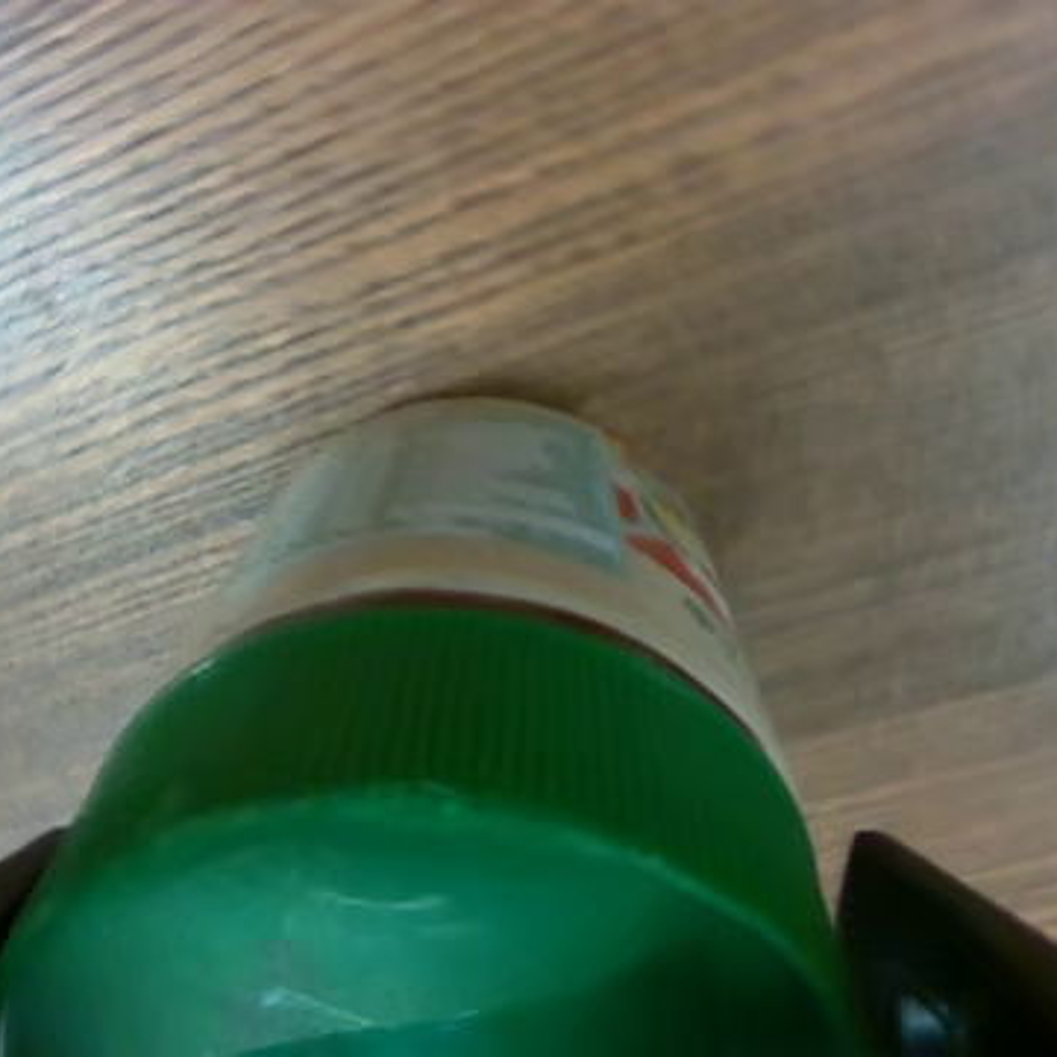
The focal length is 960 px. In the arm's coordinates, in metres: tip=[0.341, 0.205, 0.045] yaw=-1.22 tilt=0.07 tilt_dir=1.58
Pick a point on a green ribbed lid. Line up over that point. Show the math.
Green ribbed lid: pixel (436, 847)
Spot straight below the gripper: (493, 611)
Offset right in the image ≈ -0.001 m
Offset up in the image ≈ 0.027 m (measured parallel to the ground, though from here the point appears below the landing spot)
Image right, in the arm's axes = (cos(yaw), sin(yaw)) = (cos(-1.22), sin(-1.22)) = (0.344, -0.939)
Image up, in the arm's axes = (-sin(yaw), cos(yaw)) = (0.939, 0.344)
Move = offset right × image right + offset up × image up = -0.001 × (0.344, -0.939) + 0.027 × (0.939, 0.344) = (0.025, 0.010) m
New position = tip + move = (0.341, 0.205) + (0.025, 0.010) = (0.366, 0.215) m
Length of the move = √(0.025² + 0.010²) = 0.027 m
Lined up before moving (within 0.02 m)? 0.027 ≥ 0.02, so no
